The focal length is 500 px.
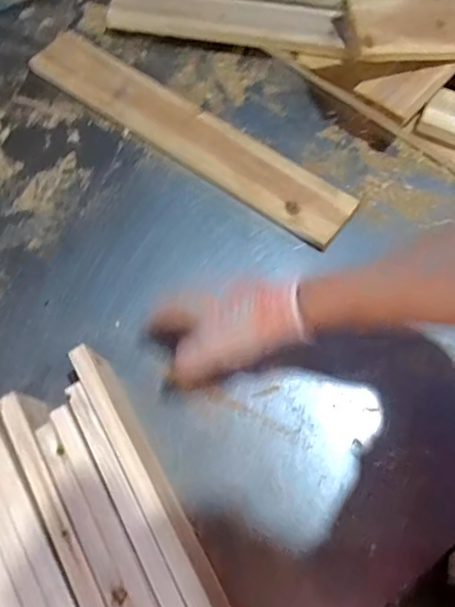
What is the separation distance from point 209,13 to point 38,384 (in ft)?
2.026

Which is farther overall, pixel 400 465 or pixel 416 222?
pixel 416 222

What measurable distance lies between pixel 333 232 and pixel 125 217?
0.276m

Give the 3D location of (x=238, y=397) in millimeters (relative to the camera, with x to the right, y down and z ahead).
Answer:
(14, 106, 586)

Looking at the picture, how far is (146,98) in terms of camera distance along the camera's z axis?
0.736 meters

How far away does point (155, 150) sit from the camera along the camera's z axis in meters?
0.725

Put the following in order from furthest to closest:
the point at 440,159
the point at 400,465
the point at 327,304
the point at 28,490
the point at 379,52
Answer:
the point at 440,159 > the point at 379,52 > the point at 400,465 > the point at 28,490 > the point at 327,304

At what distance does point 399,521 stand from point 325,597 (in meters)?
0.108

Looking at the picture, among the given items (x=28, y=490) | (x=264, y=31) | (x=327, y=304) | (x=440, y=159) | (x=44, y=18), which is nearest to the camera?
(x=327, y=304)

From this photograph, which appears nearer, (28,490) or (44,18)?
(28,490)

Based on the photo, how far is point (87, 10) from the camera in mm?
861

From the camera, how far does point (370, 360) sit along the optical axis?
1.925ft

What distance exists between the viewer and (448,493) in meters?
0.545

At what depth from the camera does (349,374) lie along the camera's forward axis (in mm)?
587

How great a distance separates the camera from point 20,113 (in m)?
0.771

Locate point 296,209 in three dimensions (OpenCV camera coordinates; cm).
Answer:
(9.2, -12.5, 65.3)

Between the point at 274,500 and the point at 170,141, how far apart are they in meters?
0.488

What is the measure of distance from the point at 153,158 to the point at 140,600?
1.742ft

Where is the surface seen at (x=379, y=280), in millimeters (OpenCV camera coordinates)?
(124, -19, 404)

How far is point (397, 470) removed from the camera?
1.819 ft

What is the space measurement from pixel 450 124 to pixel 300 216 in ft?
0.816

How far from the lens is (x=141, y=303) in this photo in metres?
0.638

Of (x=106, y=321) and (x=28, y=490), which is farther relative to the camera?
(x=106, y=321)
